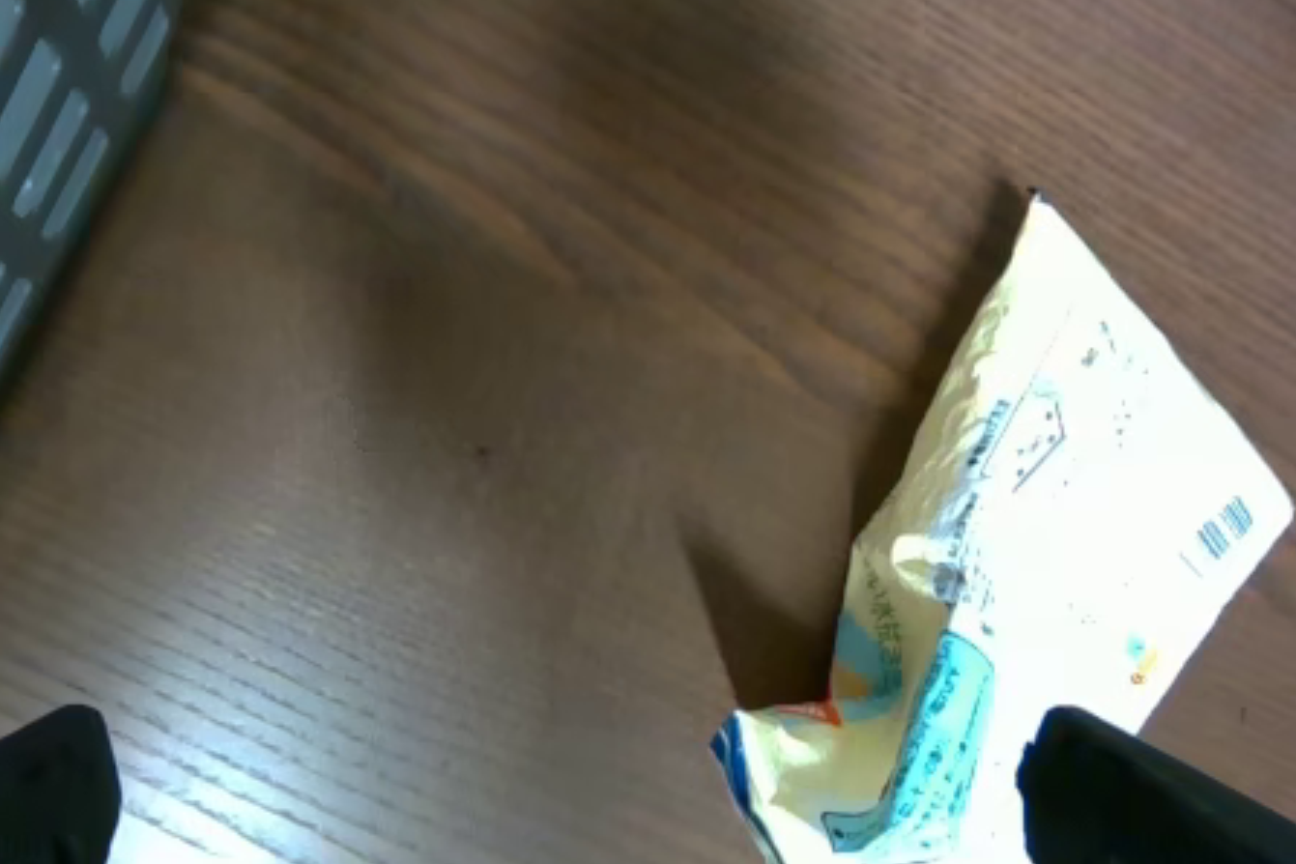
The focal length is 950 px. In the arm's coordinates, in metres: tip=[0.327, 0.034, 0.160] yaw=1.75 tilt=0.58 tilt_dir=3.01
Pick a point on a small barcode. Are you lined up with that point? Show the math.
Small barcode: pixel (1227, 529)
Spot straight below the gripper: (435, 605)
Gap right in the image ≈ 0.220 m
Gap up in the image ≈ 0.023 m
Image right, in the arm's axes = (cos(yaw), sin(yaw)) = (cos(1.75), sin(1.75)) = (-0.178, 0.984)
Image up, in the arm's axes = (-sin(yaw), cos(yaw)) = (-0.984, -0.178)
Move = gap right × image right + gap up × image up = 0.220 × (-0.178, 0.984) + 0.023 × (-0.984, -0.178) = (-0.062, 0.212) m
New position = tip + move = (0.327, 0.034) + (-0.062, 0.212) = (0.265, 0.246) m
Distance to move = √((-0.062)² + 0.212²) = 0.221 m
Lined up (within 0.02 m)? 0.221 ≥ 0.02, so no
